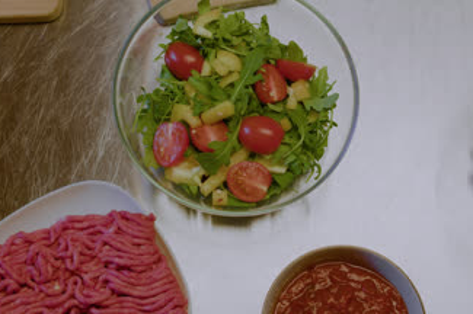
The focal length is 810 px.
**Question:** how far away is the halved cherry tomato at (249,180) from the camera in this shot
Answer in m. Tell me briefly.
**Answer:** Maybe 0.66 metres.

**Question:** Quick check: width of the halved cherry tomato at (249,180)? Answer in m. Answer in a sentence.
**Answer:** I'd put it at 0.04 metres.

**Question:** Estimate the camera's range to the glass salad bowl at (280,28). Answer in m. Tell me briefly.
**Answer:** 0.74 metres.

